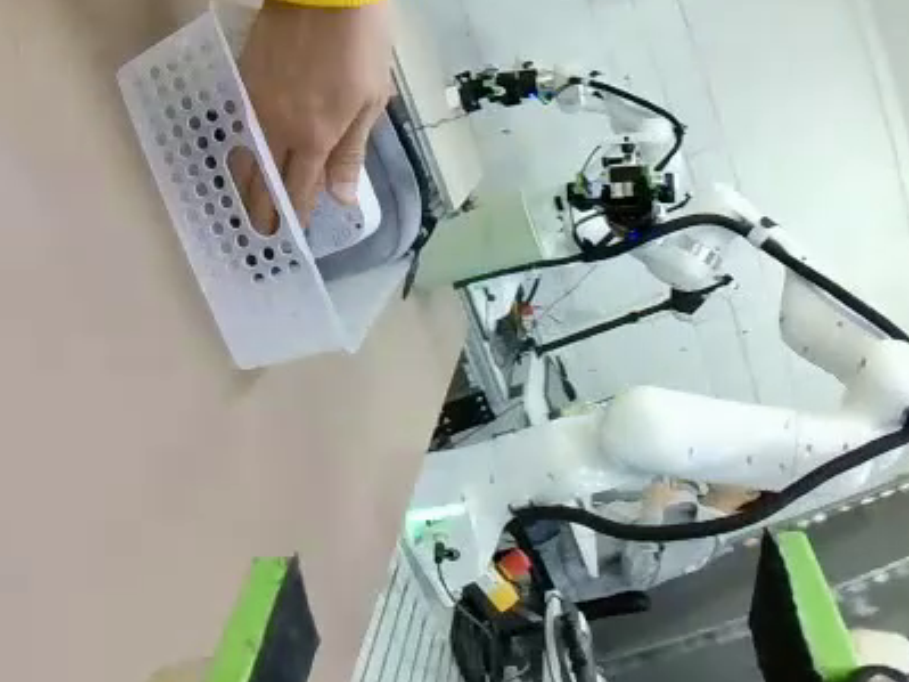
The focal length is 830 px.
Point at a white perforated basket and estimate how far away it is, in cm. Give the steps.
Pixel: (269, 299)
Endpoints: (156, 46), (305, 354)
Apparent span = sqrt((305 - 156)^2 + (354 - 46)^2) = 342 px
True span ≈ 19.4 cm
Depth = focal length * true span / apparent span = 830 * 19.4 / 342 = 47.1 cm
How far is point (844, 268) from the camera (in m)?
3.557
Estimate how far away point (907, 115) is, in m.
3.164
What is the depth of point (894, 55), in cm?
305.2
